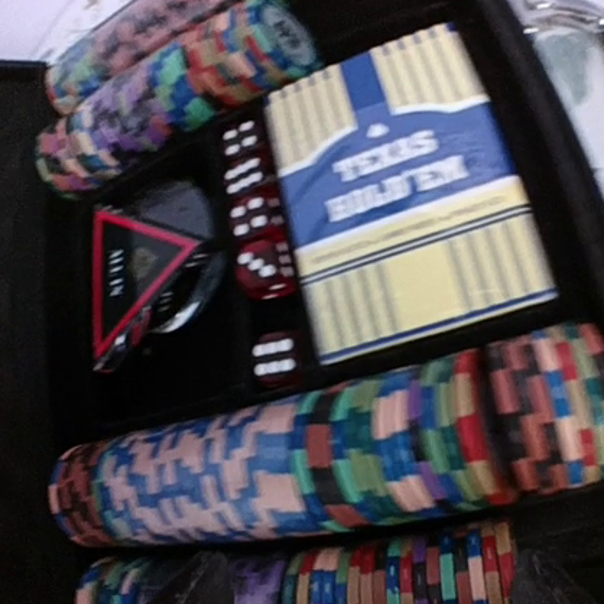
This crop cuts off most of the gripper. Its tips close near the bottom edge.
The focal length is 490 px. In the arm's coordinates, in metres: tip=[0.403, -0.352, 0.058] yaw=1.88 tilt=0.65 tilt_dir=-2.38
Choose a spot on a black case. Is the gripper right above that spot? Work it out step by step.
Black case: pixel (9, 393)
Going straight down, the gripper lands at: (395, 554)
Error right in the image ≈ -0.161 m
Error up in the image ≈ 0.036 m
Image right, in the arm's axes = (cos(yaw), sin(yaw)) = (cos(1.88), sin(1.88)) = (-0.304, 0.953)
Image up, in the arm's axes = (-sin(yaw), cos(yaw)) = (-0.953, -0.304)
Move = error right × image right + error up × image up = -0.161 × (-0.304, 0.953) + 0.036 × (-0.953, -0.304) = (0.015, -0.164) m
Goal = tip + move = (0.403, -0.352) + (0.015, -0.164) = (0.418, -0.516) m
Length of the move = √(0.015² + (-0.164)²) = 0.165 m
Lined up (within 0.02 m)? 0.165 ≥ 0.02, so no
